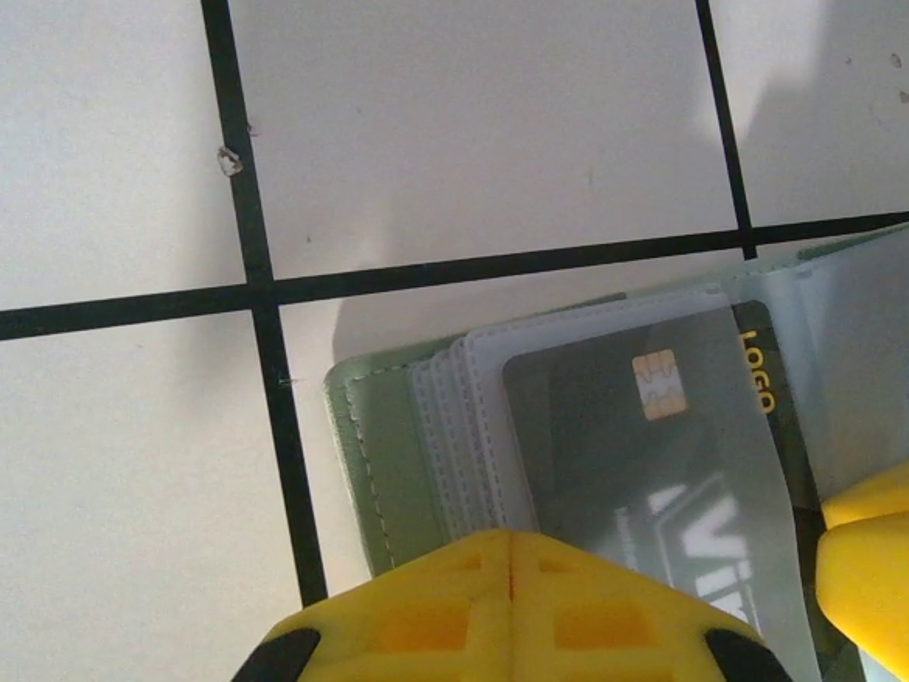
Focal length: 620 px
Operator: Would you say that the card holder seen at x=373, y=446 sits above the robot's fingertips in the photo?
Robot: yes
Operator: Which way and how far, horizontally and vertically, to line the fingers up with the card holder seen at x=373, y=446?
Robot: left by 2.1 centimeters, up by 1.4 centimeters
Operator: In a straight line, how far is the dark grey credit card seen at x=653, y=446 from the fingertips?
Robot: 3.2 centimeters
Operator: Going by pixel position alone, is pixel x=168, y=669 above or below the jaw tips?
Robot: below
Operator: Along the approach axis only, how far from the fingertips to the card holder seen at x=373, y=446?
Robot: 1.1 centimeters
